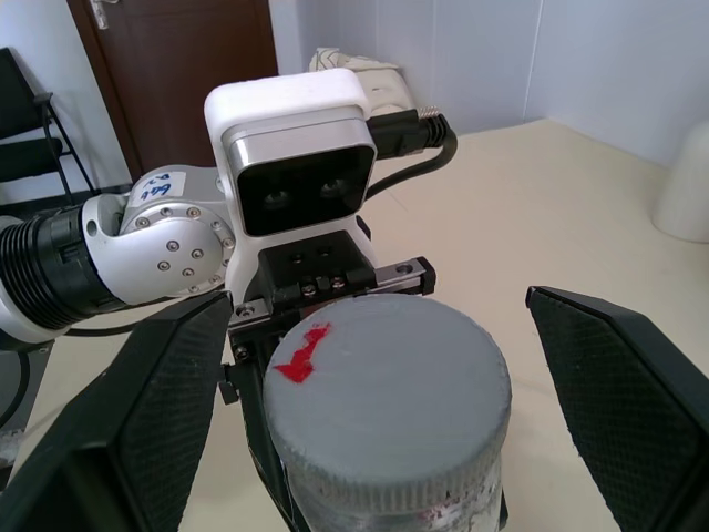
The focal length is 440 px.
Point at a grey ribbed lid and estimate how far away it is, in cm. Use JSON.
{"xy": [392, 426], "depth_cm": 7.4}
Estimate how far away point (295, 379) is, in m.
0.084
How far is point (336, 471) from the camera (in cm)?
6.9
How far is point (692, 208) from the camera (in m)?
0.452
